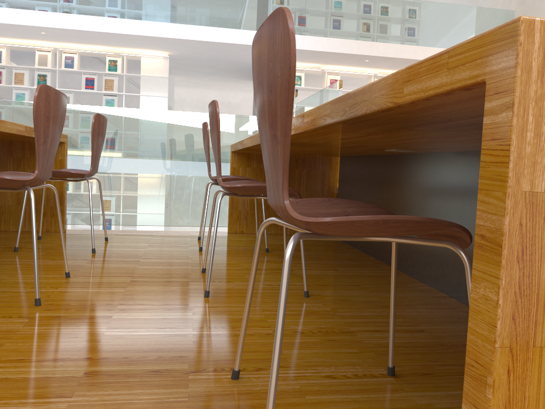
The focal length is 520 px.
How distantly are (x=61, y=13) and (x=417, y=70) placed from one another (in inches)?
319

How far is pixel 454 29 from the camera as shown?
8690mm

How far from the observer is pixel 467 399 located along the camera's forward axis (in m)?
0.51

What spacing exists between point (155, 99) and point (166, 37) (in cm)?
144

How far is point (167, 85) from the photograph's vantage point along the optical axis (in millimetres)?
9090

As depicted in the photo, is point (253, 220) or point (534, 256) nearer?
point (534, 256)

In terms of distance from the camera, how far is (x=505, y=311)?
0.47m

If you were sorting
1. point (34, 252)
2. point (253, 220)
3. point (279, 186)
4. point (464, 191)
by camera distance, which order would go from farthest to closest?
1. point (253, 220)
2. point (464, 191)
3. point (34, 252)
4. point (279, 186)

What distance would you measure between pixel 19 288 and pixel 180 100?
1180cm

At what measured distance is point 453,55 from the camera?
1.84 feet

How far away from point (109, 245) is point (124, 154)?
2.67 ft

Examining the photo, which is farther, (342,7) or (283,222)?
(342,7)

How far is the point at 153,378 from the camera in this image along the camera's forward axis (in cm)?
112

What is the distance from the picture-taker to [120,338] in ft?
4.47

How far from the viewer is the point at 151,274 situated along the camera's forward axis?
216cm

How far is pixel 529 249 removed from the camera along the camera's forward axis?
0.47 metres

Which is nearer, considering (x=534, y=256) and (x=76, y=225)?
(x=534, y=256)

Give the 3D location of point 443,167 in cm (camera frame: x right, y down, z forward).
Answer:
(69, -15, 207)

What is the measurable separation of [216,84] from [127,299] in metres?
11.0

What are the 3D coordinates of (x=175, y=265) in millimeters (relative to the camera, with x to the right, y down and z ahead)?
(-442, 277, 2367)

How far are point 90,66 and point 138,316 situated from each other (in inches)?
412

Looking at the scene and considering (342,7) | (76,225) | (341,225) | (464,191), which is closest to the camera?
(341,225)

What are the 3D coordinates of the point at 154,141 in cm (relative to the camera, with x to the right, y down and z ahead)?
(-78, -42, 347)
